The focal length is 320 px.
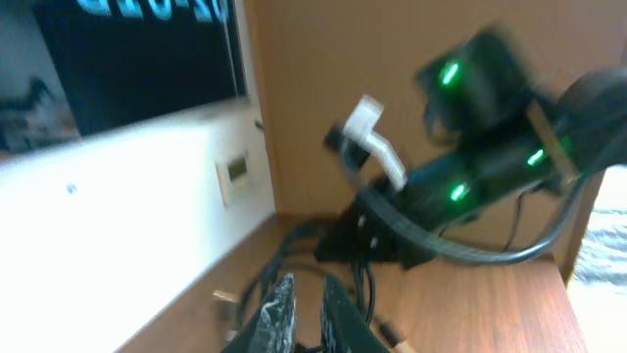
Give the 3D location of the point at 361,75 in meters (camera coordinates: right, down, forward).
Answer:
(0.127, -0.271, 0.844)

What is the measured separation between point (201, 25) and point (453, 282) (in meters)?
0.872

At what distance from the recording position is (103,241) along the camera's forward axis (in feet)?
1.906

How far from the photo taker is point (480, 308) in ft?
2.114

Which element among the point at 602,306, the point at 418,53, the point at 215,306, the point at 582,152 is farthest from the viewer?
the point at 602,306

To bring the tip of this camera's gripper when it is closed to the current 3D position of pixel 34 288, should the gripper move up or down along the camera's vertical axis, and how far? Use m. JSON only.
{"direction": "down", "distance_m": 0.140}

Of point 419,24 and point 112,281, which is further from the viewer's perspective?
point 419,24

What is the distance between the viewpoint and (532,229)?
79.2 cm

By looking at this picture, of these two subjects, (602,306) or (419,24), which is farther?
(602,306)

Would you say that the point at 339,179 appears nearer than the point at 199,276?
No

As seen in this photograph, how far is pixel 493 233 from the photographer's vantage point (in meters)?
0.835

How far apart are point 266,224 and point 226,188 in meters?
0.223

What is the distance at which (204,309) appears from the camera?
704 mm

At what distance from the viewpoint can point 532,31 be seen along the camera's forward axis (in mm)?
659

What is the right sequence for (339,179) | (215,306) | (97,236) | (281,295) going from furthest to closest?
(339,179), (215,306), (97,236), (281,295)

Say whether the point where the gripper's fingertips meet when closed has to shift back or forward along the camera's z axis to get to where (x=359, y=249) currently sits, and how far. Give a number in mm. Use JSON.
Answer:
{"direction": "forward", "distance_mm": 193}

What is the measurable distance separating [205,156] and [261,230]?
31.7cm

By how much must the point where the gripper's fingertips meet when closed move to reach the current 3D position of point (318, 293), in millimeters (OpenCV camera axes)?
(12, 229, 623)

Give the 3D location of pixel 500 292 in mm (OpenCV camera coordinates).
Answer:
(402, 249, 680)

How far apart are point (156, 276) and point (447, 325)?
612 mm

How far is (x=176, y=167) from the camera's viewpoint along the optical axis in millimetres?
720

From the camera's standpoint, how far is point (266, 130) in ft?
3.347

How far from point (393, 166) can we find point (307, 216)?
2.687 ft

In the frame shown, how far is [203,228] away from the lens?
81.0cm

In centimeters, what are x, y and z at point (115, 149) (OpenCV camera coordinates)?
(-37.2, -5.2, 59.1)

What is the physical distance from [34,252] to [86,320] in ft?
0.528

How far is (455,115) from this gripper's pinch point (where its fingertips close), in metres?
0.197
